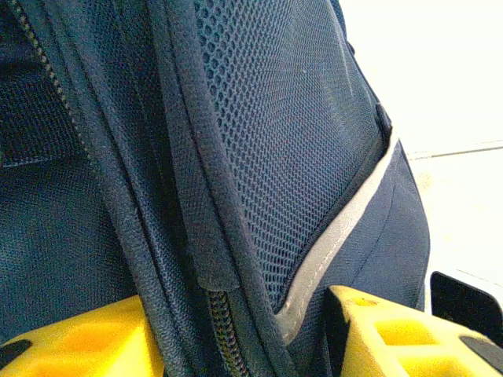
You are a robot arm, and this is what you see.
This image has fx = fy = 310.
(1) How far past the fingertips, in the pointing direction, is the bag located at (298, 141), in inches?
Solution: 0.8 in.
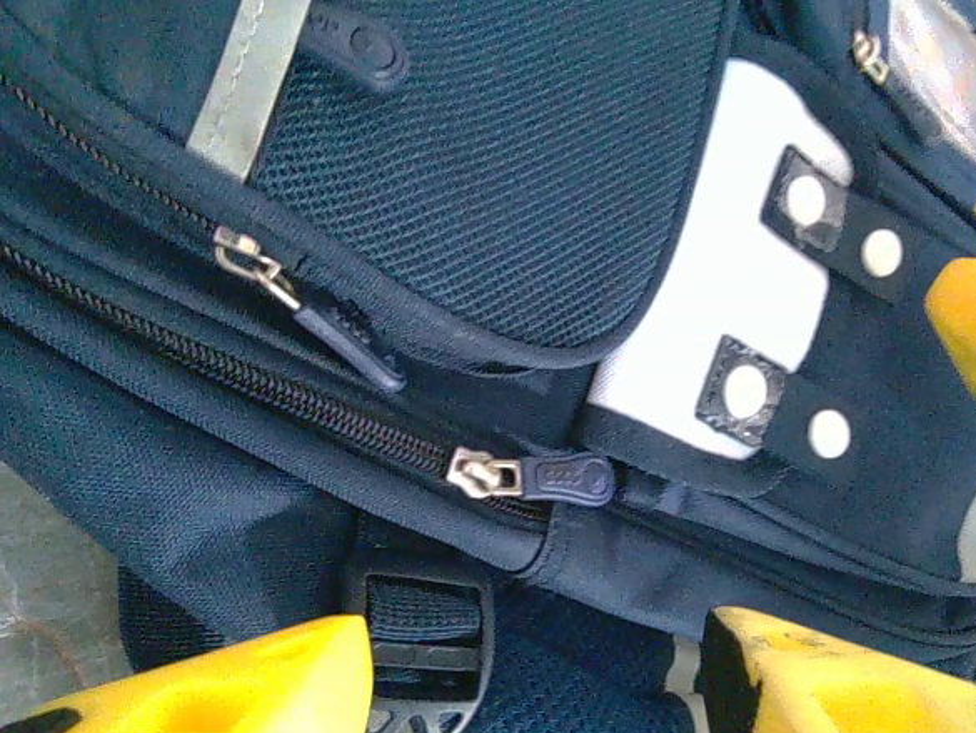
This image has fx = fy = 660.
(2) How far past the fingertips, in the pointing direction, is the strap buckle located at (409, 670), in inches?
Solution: 1.1 in.
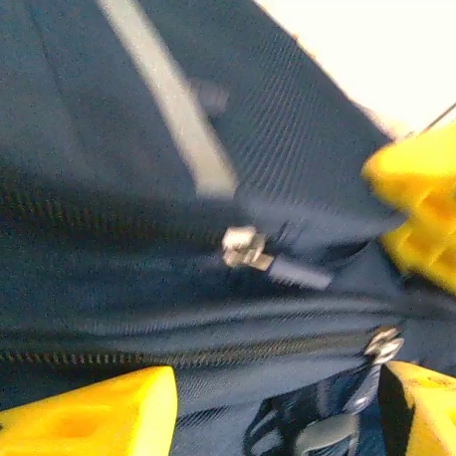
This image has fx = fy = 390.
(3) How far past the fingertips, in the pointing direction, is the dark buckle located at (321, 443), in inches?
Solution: 0.9 in.
